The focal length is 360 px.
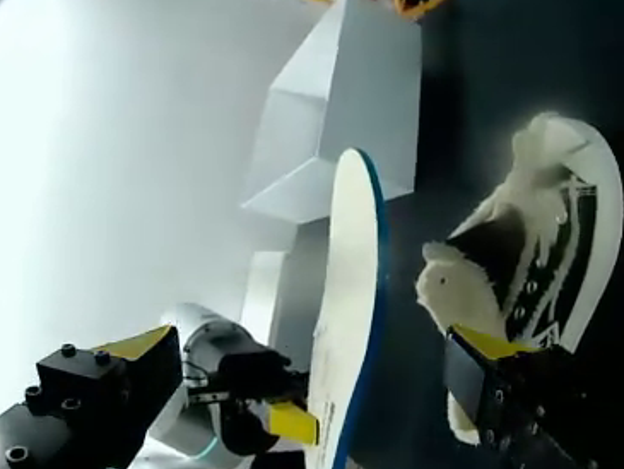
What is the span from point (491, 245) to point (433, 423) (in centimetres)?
22.5

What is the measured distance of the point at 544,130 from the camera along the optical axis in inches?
8.44

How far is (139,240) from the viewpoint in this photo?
4.596 ft

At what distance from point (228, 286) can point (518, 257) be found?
4.807ft

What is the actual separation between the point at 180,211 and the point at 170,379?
147.5cm

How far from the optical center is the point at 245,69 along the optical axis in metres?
1.614

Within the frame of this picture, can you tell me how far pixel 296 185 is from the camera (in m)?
0.515

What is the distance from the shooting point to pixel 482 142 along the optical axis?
349 millimetres

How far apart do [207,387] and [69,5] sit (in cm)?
196.2

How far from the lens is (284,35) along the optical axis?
1696mm

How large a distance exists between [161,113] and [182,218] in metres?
0.480

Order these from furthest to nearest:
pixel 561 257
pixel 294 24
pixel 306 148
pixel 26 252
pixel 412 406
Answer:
1. pixel 294 24
2. pixel 26 252
3. pixel 306 148
4. pixel 412 406
5. pixel 561 257

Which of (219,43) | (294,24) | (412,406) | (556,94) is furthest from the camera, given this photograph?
(294,24)

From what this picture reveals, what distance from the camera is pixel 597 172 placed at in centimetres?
18.6

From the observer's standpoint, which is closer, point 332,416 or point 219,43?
point 332,416

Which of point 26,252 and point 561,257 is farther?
point 26,252

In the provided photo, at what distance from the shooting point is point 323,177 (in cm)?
45.7

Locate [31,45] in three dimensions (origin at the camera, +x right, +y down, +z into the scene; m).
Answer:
(-1.378, -0.882, 1.174)

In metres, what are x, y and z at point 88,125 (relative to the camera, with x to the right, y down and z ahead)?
(-0.986, -0.457, 1.311)

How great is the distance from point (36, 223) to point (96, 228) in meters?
0.288

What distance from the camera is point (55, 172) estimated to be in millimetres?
1248

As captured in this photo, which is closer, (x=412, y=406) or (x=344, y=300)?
(x=344, y=300)

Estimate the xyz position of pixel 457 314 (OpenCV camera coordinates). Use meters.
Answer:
(0.106, 0.060, 0.247)
